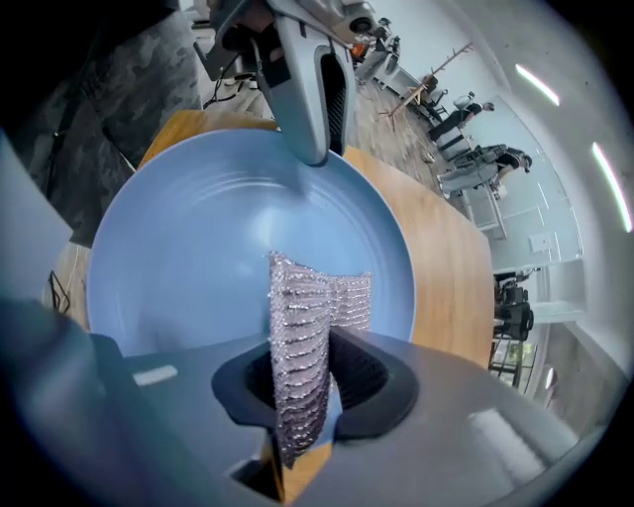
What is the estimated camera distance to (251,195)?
0.112 m

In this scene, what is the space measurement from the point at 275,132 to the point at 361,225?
0.363 ft

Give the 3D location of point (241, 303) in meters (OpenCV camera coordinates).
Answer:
(-0.057, 0.037, 0.102)

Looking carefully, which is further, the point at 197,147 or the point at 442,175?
the point at 442,175

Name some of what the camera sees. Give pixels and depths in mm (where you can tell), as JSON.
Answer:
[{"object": "scrubber", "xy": [299, 341]}, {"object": "plate", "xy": [198, 248], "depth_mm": 94}]

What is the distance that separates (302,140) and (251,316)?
13.4 cm

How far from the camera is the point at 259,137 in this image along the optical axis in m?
0.097

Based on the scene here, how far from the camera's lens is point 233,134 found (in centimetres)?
8.8

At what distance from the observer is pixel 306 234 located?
0.421ft

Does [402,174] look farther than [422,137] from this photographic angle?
No

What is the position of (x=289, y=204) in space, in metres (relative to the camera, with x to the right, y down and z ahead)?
(-0.024, -0.043, 0.124)

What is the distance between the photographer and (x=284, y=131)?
3.48 inches

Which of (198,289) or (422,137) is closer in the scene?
(198,289)

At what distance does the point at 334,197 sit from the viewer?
5.18 inches

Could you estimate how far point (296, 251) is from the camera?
12.4 cm

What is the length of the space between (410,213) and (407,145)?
8.896ft

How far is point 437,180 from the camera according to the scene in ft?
6.770

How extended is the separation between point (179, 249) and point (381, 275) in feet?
0.571
